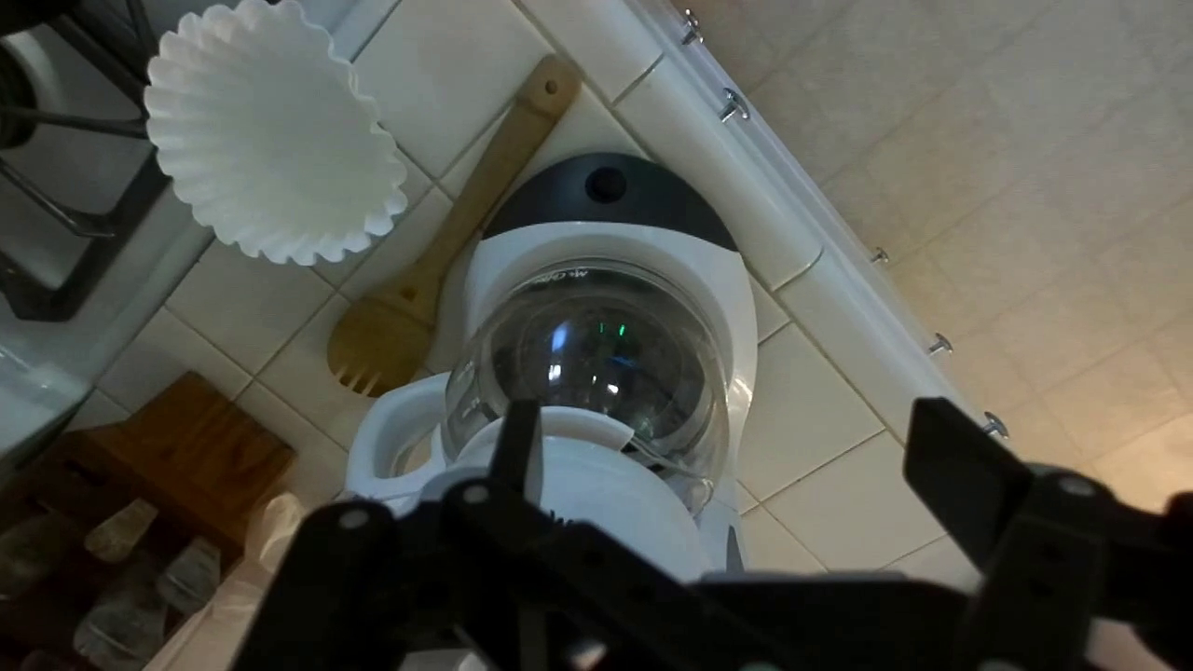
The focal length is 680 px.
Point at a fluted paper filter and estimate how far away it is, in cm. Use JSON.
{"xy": [274, 139], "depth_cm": 38.4}
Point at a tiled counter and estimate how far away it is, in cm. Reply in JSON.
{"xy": [821, 410], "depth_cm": 48.7}
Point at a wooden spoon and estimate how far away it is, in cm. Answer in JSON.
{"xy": [452, 232], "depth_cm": 44.6}
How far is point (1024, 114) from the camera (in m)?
1.273
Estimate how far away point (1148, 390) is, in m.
1.511
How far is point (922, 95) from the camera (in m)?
1.275
